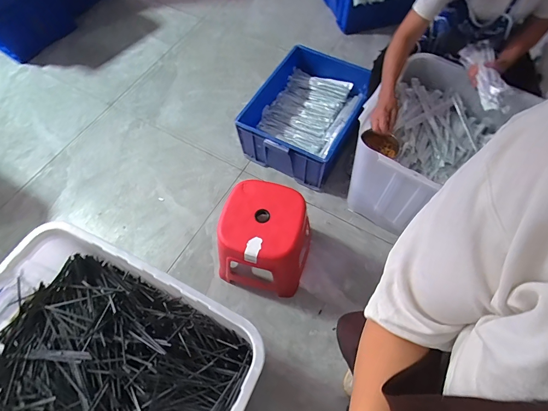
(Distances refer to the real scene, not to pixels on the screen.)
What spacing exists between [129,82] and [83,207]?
707 mm

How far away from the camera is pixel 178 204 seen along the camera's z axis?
4.423 feet

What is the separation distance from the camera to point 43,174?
4.635ft

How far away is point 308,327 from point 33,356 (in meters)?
0.800

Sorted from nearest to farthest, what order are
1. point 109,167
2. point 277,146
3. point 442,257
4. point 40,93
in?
point 442,257 < point 277,146 < point 109,167 < point 40,93

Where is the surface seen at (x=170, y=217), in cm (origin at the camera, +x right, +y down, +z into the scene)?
(-41.2, 4.7, 130.9)

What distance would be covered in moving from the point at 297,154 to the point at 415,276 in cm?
100.2

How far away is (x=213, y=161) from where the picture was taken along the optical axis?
1.465 metres

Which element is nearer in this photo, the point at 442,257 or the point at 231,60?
the point at 442,257

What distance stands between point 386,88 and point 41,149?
4.782ft

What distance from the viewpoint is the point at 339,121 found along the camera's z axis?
4.659 ft

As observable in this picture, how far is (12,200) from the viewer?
135.9cm

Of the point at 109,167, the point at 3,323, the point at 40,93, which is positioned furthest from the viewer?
the point at 40,93

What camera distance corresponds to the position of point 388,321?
0.299 metres

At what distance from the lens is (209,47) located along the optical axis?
5.741 ft

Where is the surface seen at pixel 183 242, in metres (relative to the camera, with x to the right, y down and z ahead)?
(-0.357, 0.148, 1.294)

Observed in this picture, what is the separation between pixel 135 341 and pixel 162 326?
7.4 centimetres

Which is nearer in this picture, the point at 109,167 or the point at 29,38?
the point at 109,167

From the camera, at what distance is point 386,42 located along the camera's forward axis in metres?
1.862

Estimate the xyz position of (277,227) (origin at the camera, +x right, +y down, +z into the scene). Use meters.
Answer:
(0.009, 0.066, 0.970)

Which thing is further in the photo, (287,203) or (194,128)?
(194,128)

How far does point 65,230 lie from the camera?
0.859 meters

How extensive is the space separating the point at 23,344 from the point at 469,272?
3.438 ft
